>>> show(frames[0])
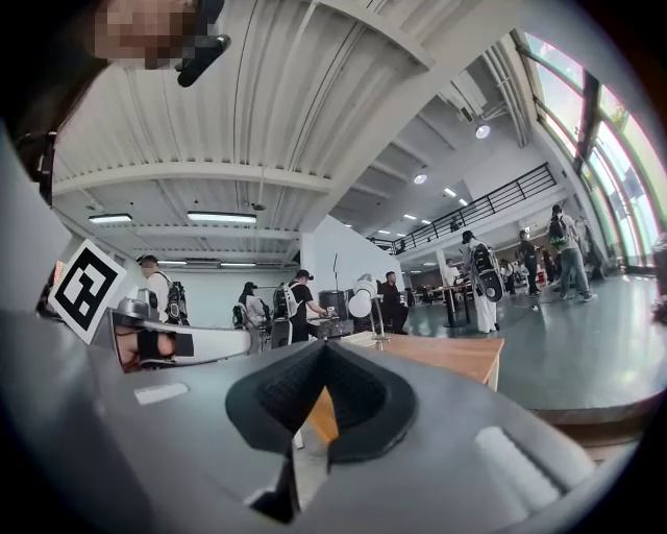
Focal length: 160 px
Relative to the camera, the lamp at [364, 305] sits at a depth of 0.34 m.
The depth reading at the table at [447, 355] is 0.66 m.
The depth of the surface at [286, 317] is 1.89 m.
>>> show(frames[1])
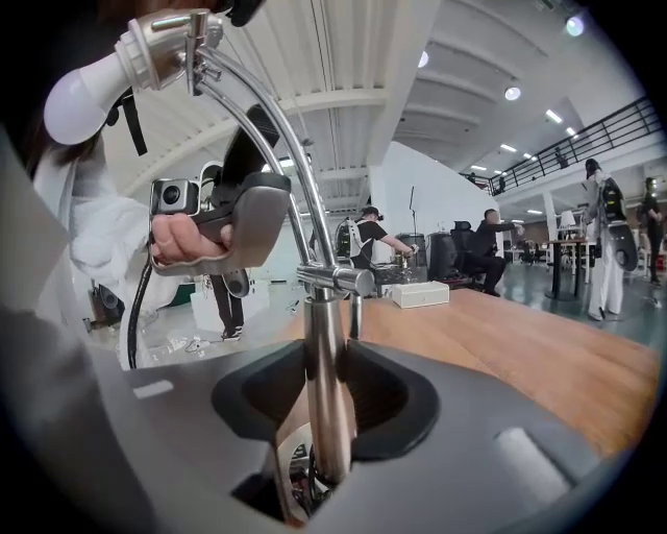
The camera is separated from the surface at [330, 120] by 1.77 m.
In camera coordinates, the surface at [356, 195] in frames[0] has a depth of 7.18 m.
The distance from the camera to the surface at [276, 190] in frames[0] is 2.39 m.
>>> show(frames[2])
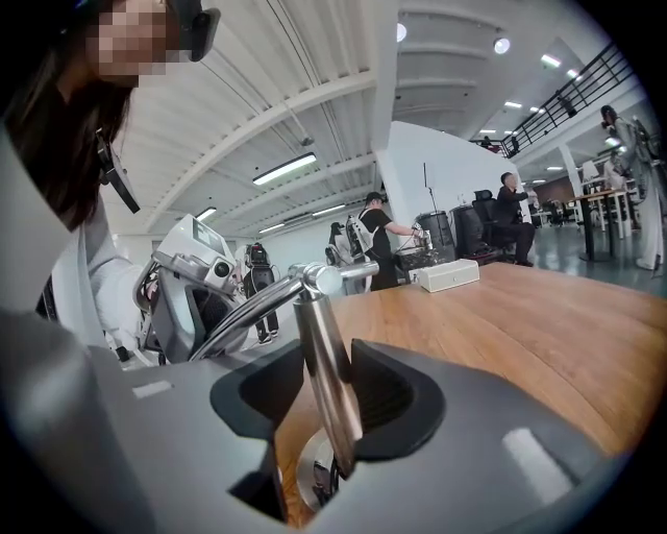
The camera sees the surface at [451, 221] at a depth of 2.65 m.
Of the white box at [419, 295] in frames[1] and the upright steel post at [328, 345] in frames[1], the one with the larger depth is the white box.
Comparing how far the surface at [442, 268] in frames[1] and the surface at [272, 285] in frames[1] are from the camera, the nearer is the surface at [442, 268] in frames[1].
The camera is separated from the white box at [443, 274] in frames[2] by 0.58 m.
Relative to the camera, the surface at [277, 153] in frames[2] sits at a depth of 2.31 m.
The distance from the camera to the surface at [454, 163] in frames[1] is 5.51 m.
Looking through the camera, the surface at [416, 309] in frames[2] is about 0.51 m away.
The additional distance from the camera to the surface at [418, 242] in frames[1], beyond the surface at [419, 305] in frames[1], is 2.05 m.
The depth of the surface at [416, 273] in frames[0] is 6.59 m.
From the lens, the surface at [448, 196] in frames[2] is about 2.63 m away.
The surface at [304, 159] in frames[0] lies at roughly 1.86 m from the camera.
